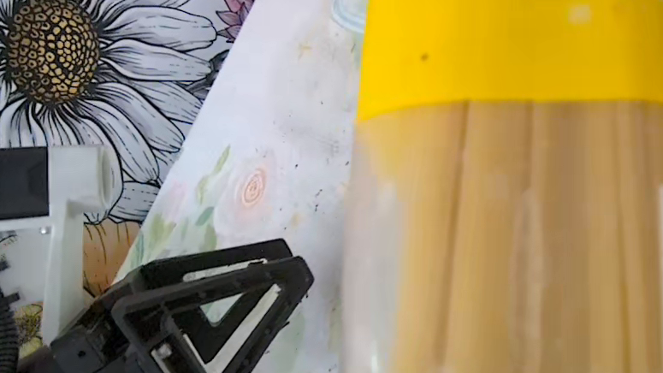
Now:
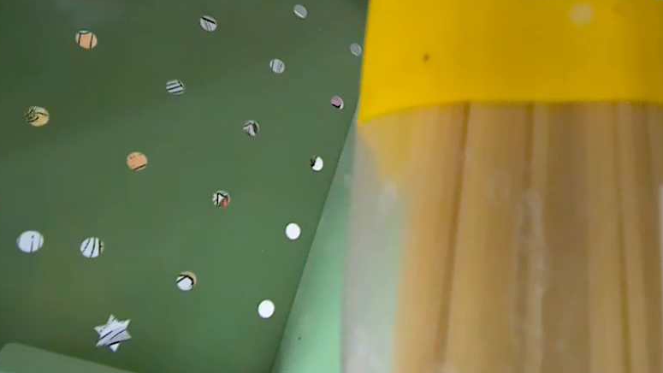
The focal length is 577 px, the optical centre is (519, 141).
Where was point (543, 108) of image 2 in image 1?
moved
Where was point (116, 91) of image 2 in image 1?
out of view
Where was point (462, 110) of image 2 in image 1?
moved
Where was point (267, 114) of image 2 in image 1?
out of view
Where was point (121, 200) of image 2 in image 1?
out of view
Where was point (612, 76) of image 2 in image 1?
moved
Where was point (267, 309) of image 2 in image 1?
out of view
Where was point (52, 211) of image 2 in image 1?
out of view
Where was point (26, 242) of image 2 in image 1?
out of view
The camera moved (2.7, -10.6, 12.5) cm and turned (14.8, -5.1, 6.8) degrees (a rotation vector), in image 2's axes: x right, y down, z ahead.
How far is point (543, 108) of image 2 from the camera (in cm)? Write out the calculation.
Same point in image 1: it moved, so can't triangulate
Estimated depth ≈ 7.7 cm
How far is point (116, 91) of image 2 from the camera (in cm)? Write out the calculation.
Same point in image 1: out of view, so can't triangulate
Estimated depth ≈ 20.2 cm
